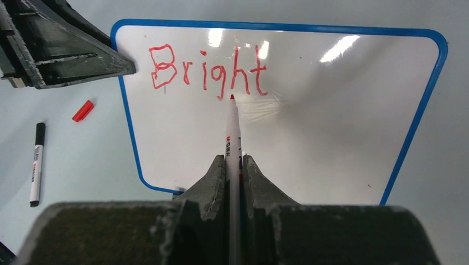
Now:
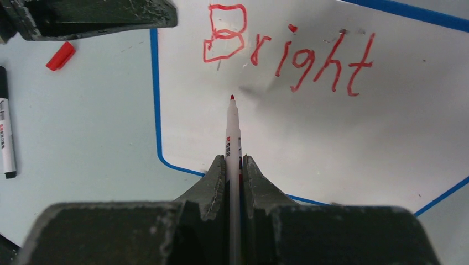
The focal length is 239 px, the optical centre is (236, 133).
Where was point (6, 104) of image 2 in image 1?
[41, 149]
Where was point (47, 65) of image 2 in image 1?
[72, 118]
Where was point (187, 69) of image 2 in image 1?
[145, 95]
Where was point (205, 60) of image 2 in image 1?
[155, 87]
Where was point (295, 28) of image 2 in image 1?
[205, 53]
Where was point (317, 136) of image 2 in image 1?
[253, 136]
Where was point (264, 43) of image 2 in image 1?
[189, 67]
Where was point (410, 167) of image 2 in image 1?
[344, 156]
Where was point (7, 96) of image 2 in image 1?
[43, 144]
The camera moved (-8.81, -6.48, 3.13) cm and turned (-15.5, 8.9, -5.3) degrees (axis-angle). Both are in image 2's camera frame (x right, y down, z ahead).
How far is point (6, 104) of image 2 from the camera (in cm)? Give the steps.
In image 1: (41, 149)
Lens distortion: small
With the camera's turn undone = (41, 149) rotated by (15.5, -8.9, 5.3) degrees = (-36, 57)
Shift in y = 57 - 104 = -47 px
Pixels from centre = 57 - 133 = -76 px
Depth = (focal length * move down - pixels from centre * move ahead) / shift = (239 * (-6.48) - (-76) * 3.13) / (-47) = (-1548.72 - (-237.88)) / (-47) = -1310.84 / (-47) = 27.9 cm
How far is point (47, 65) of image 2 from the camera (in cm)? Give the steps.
In image 1: (72, 118)
Lens distortion: small
With the camera's turn undone = (72, 118) rotated by (15.5, -8.9, 5.3) degrees = (1, 22)
Shift in x = 1 - 47 = -46 px
Pixels from centre = 1 - 236 = -235 px
Depth = (focal length * move right - pixels from centre * move ahead) / shift = (239 * (-8.81) - (-235) * 3.13) / (-46) = (-2105.59 - (-735.55)) / (-46) = -1370.04 / (-46) = 29.8 cm
